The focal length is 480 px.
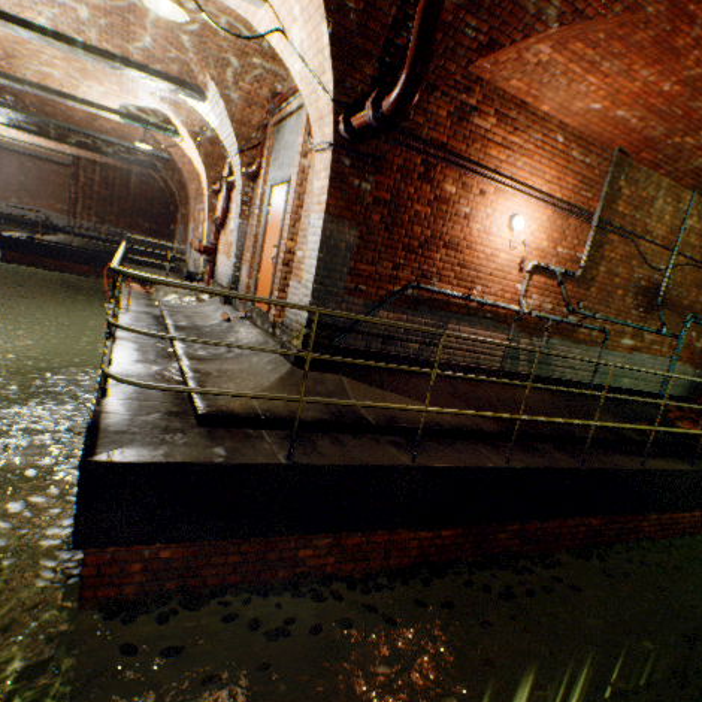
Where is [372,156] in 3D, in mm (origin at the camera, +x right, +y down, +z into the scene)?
(287, -2215, 5754)

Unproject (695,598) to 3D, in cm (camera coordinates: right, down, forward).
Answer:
(622, 446, 770)

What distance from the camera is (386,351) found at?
6792 mm

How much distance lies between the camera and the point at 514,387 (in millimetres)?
7646

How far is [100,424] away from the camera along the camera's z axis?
4109mm

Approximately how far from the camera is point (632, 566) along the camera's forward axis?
6623 millimetres

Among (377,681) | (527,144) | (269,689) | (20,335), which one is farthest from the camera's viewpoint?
(20,335)

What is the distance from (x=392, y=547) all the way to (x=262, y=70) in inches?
322

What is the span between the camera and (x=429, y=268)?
6772 mm

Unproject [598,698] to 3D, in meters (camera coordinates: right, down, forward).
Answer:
(4.15, 5.84, 7.16)

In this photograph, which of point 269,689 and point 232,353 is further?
point 232,353

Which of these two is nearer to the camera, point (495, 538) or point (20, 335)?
point (495, 538)

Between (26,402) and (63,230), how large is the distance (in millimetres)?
21021

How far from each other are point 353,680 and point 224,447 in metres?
3.09

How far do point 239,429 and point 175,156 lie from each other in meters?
16.3

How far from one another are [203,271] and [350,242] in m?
10.5

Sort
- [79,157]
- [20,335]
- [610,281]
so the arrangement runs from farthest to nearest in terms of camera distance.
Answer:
1. [79,157]
2. [20,335]
3. [610,281]

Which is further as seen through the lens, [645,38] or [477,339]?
[645,38]

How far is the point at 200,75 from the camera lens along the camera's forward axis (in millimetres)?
9338

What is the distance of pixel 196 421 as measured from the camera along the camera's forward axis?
15.1 feet

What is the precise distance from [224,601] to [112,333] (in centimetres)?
264

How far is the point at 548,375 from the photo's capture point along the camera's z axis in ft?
26.7

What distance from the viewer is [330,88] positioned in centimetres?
543
